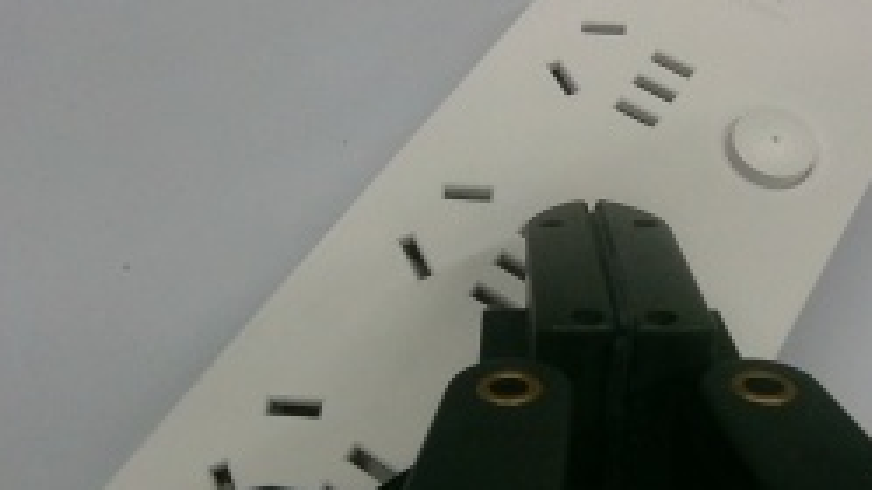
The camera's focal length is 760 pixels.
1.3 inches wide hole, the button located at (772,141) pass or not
yes
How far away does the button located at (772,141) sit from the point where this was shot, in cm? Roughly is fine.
13 centimetres
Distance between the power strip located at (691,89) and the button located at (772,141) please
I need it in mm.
17 millimetres
